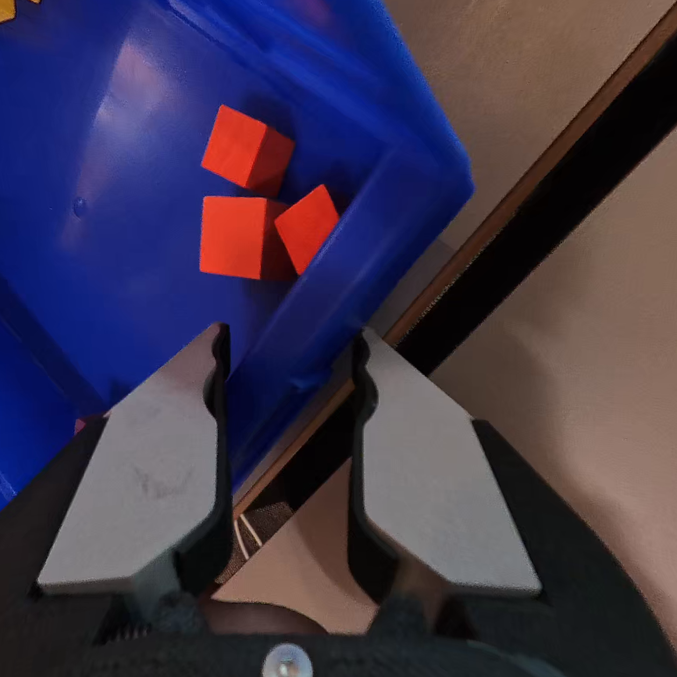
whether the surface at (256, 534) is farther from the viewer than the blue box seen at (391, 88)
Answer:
yep
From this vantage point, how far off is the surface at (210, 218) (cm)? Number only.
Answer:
14.6
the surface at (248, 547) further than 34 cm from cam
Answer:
nope
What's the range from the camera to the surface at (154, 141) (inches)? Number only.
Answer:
7.0
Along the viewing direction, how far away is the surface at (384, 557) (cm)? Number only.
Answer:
6.8
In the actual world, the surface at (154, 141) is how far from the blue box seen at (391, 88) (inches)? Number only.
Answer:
5.4
